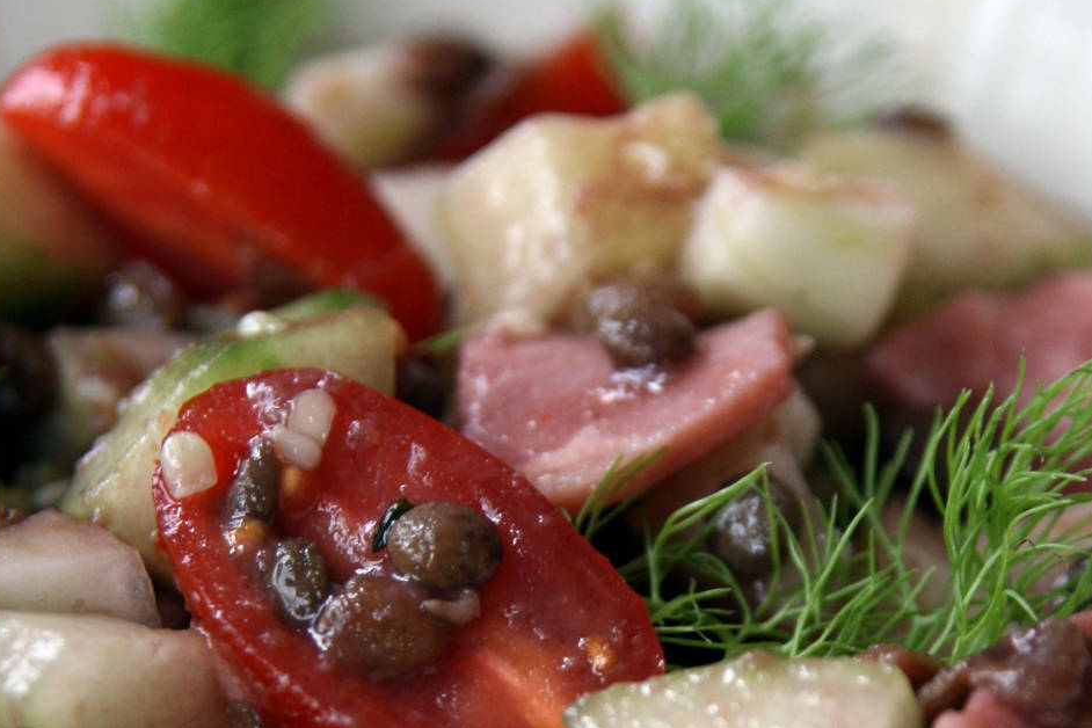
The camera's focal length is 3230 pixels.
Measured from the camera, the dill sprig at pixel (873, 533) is 23 cm away.
